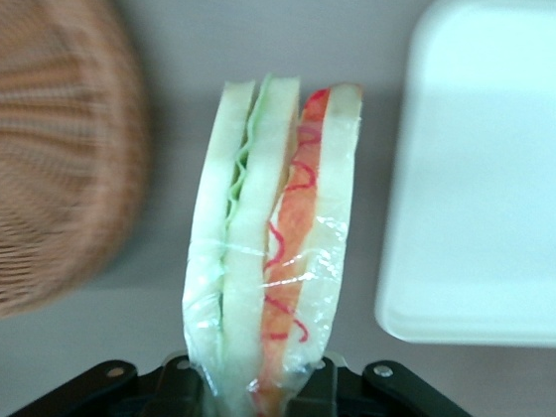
Q: What is the distance between the spot at pixel <111, 308> and the sandwich at <267, 275>, measured point to point?
A: I get 27.6cm.
Q: For this image, determine the depth of the sandwich at <267, 275>.
A: Roughly 11.0cm.
Q: Can you estimate how far the spot at pixel <233, 181> is from the spot at pixel <470, 68>?
A: Close to 20.1cm.
